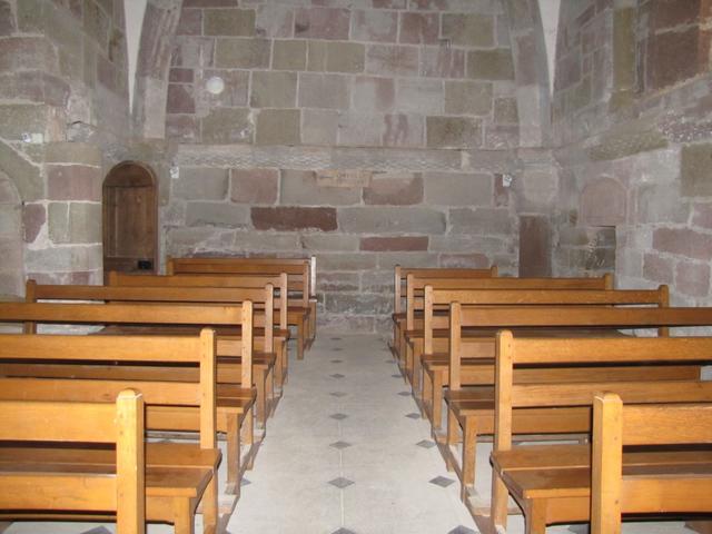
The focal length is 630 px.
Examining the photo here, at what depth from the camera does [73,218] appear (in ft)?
16.3

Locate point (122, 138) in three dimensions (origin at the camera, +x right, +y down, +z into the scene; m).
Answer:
(-2.36, -1.30, 6.38)

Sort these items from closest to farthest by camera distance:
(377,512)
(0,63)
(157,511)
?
1. (157,511)
2. (377,512)
3. (0,63)

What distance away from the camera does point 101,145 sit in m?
5.82

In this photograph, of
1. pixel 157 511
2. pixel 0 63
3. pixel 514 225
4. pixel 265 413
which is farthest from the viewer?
pixel 514 225

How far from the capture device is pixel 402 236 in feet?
23.9

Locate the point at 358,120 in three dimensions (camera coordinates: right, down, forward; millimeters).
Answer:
(32, -1676, 7199)

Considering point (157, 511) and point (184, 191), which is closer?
point (157, 511)

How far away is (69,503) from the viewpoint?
1564mm

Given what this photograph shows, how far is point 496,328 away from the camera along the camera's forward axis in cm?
489

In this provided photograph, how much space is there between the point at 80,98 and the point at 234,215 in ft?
7.40

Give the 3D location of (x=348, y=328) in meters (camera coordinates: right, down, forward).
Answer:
(-0.08, 0.71, 7.27)

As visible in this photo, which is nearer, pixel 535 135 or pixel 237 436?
pixel 237 436

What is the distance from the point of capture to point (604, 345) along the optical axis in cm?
236

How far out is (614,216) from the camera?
5457mm

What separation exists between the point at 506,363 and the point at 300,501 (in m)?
1.23

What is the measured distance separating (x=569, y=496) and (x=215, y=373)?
1.33 meters

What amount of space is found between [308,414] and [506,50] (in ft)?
16.7

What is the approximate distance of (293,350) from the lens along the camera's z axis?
6.18 meters

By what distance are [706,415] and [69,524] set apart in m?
2.51

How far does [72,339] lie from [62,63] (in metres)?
3.41

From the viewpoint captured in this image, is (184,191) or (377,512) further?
(184,191)

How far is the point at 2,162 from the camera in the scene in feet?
15.6
